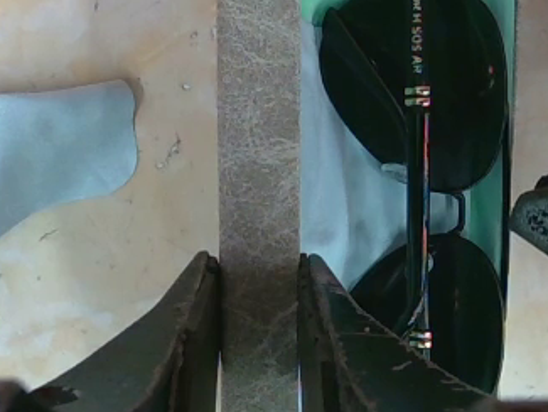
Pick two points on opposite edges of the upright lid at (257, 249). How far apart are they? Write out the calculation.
Physical size ≈ 1.6 cm
Edge pixels: (220, 250), (299, 249)
Apparent size = √((299 − 220)² + (250 − 249)²) = 79 px
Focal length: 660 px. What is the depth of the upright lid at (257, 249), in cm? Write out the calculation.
Distance from the camera = focal length × physical size ÷ apparent size = 660 × 1.6 ÷ 79 = 13.4 cm
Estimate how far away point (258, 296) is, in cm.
13.4
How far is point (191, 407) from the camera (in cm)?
8.2
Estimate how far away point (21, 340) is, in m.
0.207
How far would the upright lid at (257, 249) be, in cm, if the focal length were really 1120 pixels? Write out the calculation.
Distance from the camera = focal length × physical size ÷ apparent size = 1120 × 1.6 ÷ 79 = 22.7 cm
